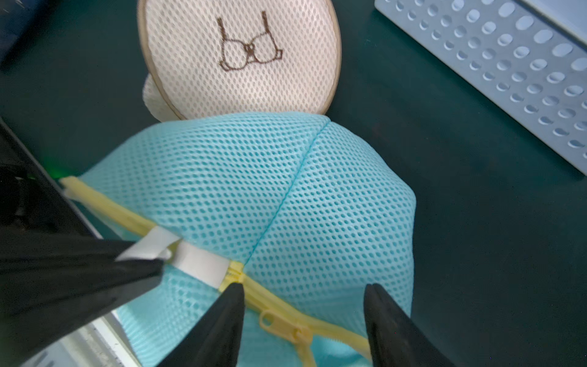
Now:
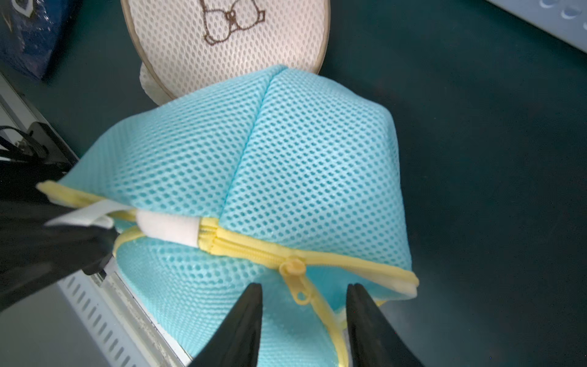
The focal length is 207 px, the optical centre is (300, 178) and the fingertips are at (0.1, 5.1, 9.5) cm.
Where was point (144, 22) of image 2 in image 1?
[160, 38]
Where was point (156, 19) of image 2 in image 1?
[174, 38]
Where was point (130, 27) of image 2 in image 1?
[144, 41]
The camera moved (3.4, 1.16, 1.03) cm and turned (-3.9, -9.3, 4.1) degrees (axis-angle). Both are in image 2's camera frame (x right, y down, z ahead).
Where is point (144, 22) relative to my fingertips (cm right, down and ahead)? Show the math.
Same point in image 1: (160, 38)
Lens distortion: small
Corrected for the turn = (160, 38) rotated by (3.9, 9.3, -4.1) degrees = (190, 40)
Shift in x = 190 − 144 = 46 px
Pixels from centre = 190 − 300 = -110 px
Depth = (focal length × move right − pixels from centre × move ahead) / shift = (207 × 3.4 − (-110) × 1.03) / 46 = (703.8 − (-113.3)) / 46 = 817.1 / 46 = 17.8 cm
Right of the camera ≈ -13.6 cm
Down from the camera ≈ -12.6 cm
Offset = (right, down, depth) − fingertips = (-13.6, -12.6, 17.8) − (0.1, 5.1, 9.5) = (-13.7, -17.7, 8.3) cm
If I closed now, would that point be between the fingertips? no
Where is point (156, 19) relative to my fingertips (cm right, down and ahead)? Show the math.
Same point in image 1: (174, 38)
Lens distortion: small
Corrected for the turn = (174, 38) rotated by (3.9, 9.3, -4.1) degrees = (202, 38)
Shift in x = 202 − 156 = 46 px
Pixels from centre = 202 − 300 = -98 px
Depth = (focal length × move right − pixels from centre × move ahead) / shift = (207 × 3.4 − (-98) × 1.03) / 46 = (703.8 − (-100.94)) / 46 = 804.74 / 46 = 17.5 cm
Right of the camera ≈ -12.3 cm
Down from the camera ≈ -12.6 cm
Offset = (right, down, depth) − fingertips = (-12.3, -12.6, 17.5) − (0.1, 5.1, 9.5) = (-12.4, -17.7, 8.0) cm
If I closed now, would that point be between the fingertips? no
